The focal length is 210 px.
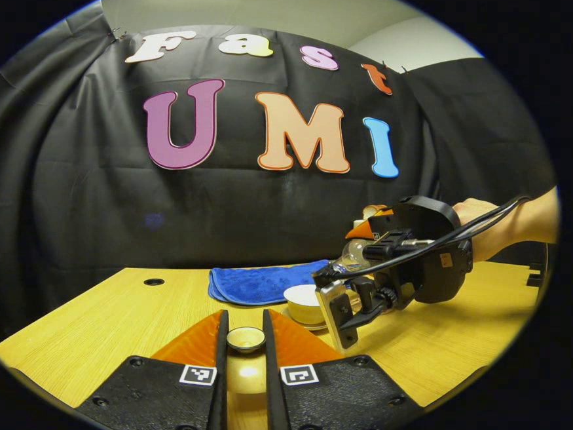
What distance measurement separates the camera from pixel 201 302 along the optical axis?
13.15 inches

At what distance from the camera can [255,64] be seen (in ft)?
1.95

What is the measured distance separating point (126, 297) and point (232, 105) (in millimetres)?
661

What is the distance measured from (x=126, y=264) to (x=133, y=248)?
67mm

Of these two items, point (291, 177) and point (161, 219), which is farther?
point (291, 177)

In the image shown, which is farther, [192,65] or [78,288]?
[192,65]

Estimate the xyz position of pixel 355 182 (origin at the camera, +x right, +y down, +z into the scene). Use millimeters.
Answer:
(250, -130, 719)

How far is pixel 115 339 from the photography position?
15.0 centimetres

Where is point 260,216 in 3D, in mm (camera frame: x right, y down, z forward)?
(-75, 5, 619)

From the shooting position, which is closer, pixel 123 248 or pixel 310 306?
pixel 310 306

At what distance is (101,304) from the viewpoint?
22.6cm

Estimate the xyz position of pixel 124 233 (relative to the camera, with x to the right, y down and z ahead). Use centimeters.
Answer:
(-47.6, 6.1, 48.2)

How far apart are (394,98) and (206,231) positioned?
3.820 feet

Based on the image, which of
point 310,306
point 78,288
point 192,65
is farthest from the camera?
point 192,65

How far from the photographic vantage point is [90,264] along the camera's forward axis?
40.1 cm

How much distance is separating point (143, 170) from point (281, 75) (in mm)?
621

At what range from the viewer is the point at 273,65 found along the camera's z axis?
2.024 feet

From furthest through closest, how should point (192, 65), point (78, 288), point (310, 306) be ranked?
point (192, 65) > point (78, 288) > point (310, 306)

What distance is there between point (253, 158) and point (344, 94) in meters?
0.53

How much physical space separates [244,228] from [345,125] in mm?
565

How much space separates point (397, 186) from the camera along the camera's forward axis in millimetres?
793

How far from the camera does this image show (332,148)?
0.68 metres

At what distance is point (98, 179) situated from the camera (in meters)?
0.44
